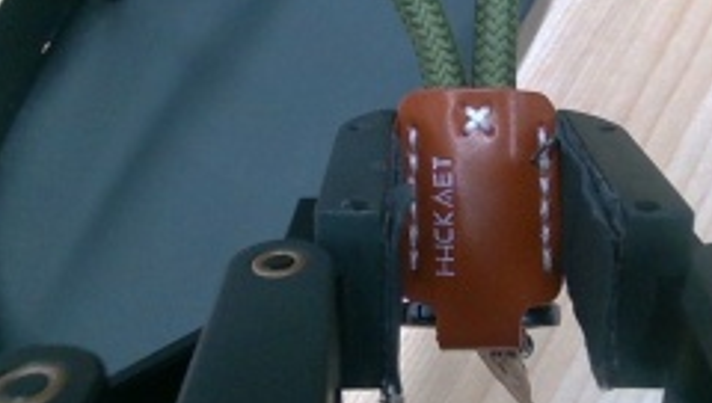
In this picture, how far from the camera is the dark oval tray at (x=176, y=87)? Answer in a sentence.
The dark oval tray at (x=176, y=87) sits 10 in from the camera.
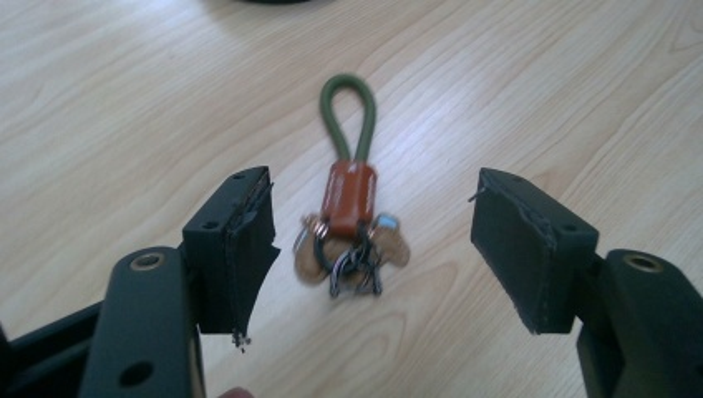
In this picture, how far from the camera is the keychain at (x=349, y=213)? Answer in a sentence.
The keychain at (x=349, y=213) sits 7 in from the camera.
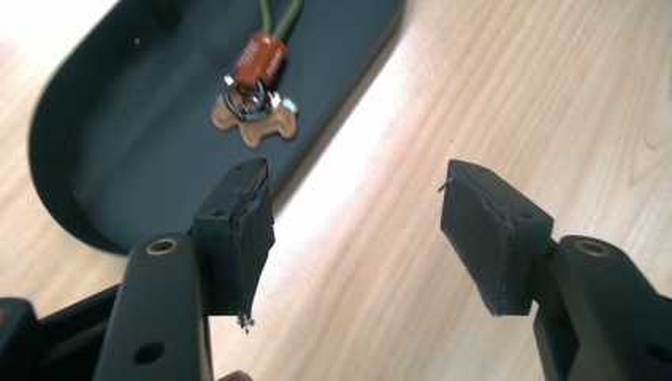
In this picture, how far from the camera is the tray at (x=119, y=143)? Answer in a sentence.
The tray at (x=119, y=143) sits 9 in from the camera.
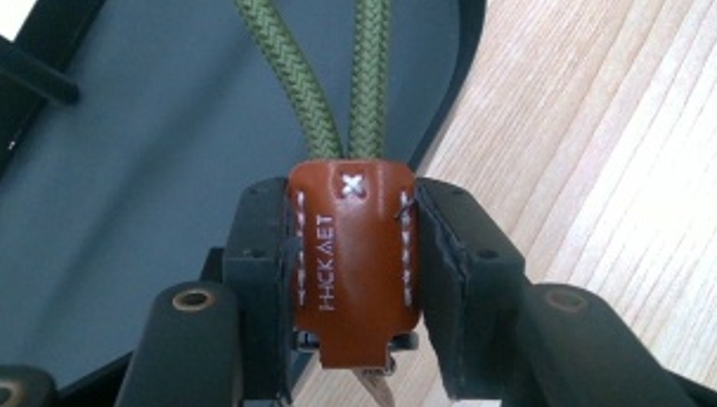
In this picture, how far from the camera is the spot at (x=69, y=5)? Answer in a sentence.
The spot at (x=69, y=5) sits 8 in from the camera.
